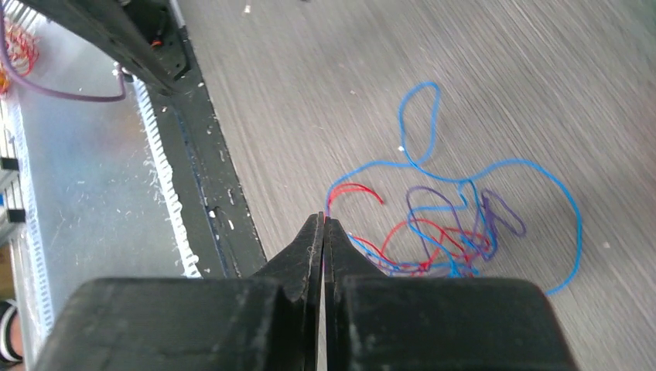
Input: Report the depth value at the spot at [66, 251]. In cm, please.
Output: The spot at [66, 251] sits about 56.9 cm away.
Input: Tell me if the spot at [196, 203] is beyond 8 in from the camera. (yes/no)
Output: Yes
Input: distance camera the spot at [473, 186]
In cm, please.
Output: Approximately 28.7 cm.
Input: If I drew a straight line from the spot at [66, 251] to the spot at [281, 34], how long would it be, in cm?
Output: It's about 52.2 cm.
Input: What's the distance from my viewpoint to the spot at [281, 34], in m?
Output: The camera is 0.396 m from the spot at [281, 34].
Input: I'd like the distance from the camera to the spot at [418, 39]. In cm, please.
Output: The camera is 31.9 cm from the spot at [418, 39].
